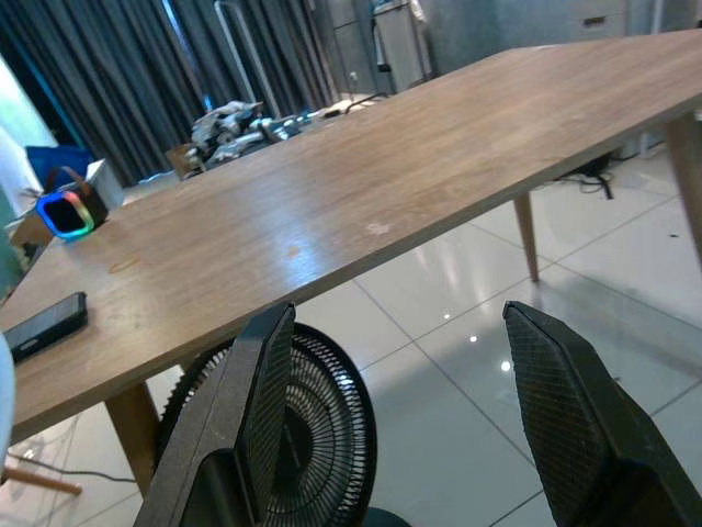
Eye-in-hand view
Prompt: How much farther than point (558, 143) is point (357, 182) from the camera in cm?
Response: Approximately 9.8 cm.

Prompt: Taking depth into account, what's the distance between point (224, 380) and point (324, 441) in cm?
Response: roughly 52.0 cm

Prompt: Does point (224, 380) appear deeper in the image than point (371, 114)?
Response: No.

Prompt: Tell me if point (324, 441) is beyond 100 cm from the camera.
Response: No.

Prompt: I want to know how far point (371, 114) is from point (357, 182). [cm]
Response: 41.1 cm or so.

Prompt: Which is further into the scene, point (510, 168) or point (60, 234)?
Response: I'd go with point (60, 234).

